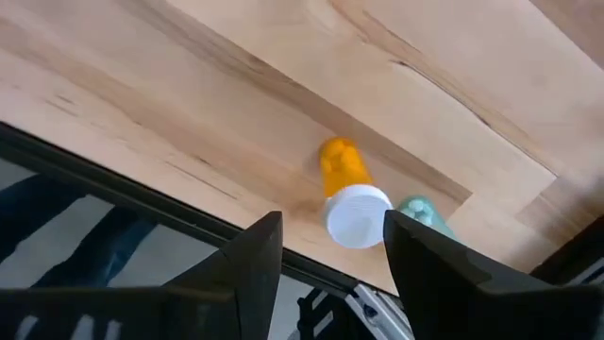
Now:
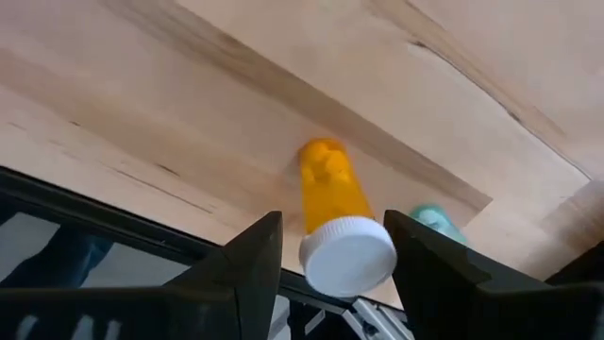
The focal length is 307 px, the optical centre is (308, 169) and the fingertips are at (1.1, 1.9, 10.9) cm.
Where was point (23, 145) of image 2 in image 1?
[96, 140]
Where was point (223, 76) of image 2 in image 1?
[251, 88]
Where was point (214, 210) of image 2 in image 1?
[240, 197]
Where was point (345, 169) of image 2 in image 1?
[356, 161]
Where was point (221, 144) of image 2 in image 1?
[249, 141]
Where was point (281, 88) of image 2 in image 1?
[299, 99]
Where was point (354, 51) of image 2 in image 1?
[351, 69]
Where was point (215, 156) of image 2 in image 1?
[244, 151]
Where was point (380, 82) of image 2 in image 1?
[373, 93]
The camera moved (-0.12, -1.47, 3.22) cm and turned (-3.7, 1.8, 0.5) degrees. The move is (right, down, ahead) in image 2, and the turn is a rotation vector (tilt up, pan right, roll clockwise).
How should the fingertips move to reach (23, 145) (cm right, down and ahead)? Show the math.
Same point in image 1: (96, 140)
Lens distortion: small
Without the rotation = (96, 140) rotated by (3.7, -1.8, -0.5) degrees = (79, 121)
Shift in x = 79 - 23 = 56 px
Pixels from centre = 79 - 308 = -229 px
Depth = (focal length * move right - pixels from centre * move ahead) / shift = (307 * (-0.12) - (-229) * 3.22) / 56 = (-36.84 - (-737.38)) / 56 = 700.54 / 56 = 12.5 cm
Right of the camera: about -11.8 cm
Down from the camera: about -1.0 cm
Offset = (right, down, depth) - fingertips = (-11.8, -1.0, 12.5) - (1.1, 1.9, 10.9) = (-12.9, -2.9, 1.6) cm
Between the fingers? no
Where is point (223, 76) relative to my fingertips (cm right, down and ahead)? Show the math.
Same point in image 1: (251, 88)
Lens distortion: small
Without the rotation = (251, 88) rotated by (3.7, -1.8, -0.5) degrees = (239, 66)
Shift in x = 239 - 223 = 16 px
Pixels from centre = 239 - 308 = -69 px
Depth = (focal length * move right - pixels from centre * move ahead) / shift = (307 * (-0.12) - (-69) * 3.22) / 16 = (-36.84 - (-222.18)) / 16 = 185.34 / 16 = 11.6 cm
Right of the camera = (x - centre x) * depth / focal length = (223 - 308) * 11.6 / 307 = -3.2 cm
Down from the camera = (y - centre y) * depth / focal length = (76 - 169) * 11.6 / 307 = -3.5 cm
Offset = (right, down, depth) - fingertips = (-3.2, -3.5, 11.6) - (1.1, 1.9, 10.9) = (-4.3, -5.4, 0.7) cm
Between the fingers? no
